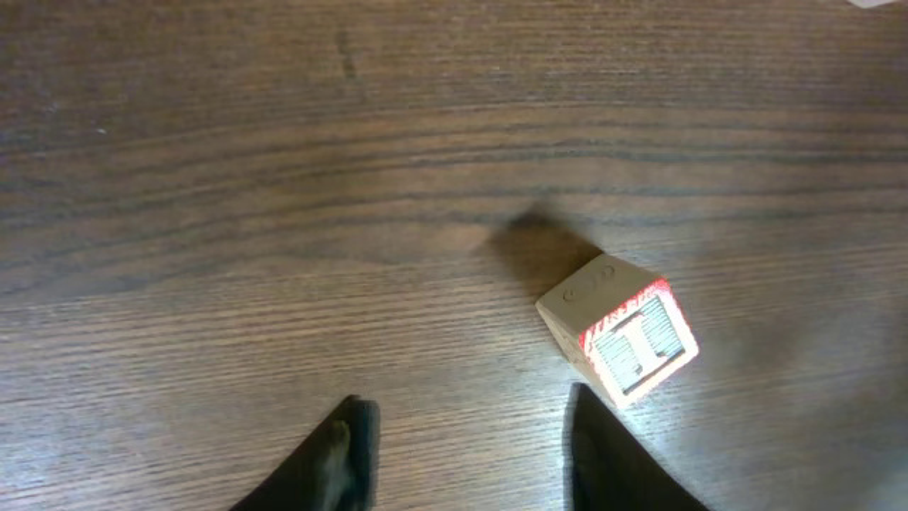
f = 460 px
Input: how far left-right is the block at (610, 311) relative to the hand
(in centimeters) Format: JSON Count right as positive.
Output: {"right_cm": 4.4}
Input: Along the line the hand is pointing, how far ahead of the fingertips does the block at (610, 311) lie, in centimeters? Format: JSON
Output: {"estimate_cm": 3.7}
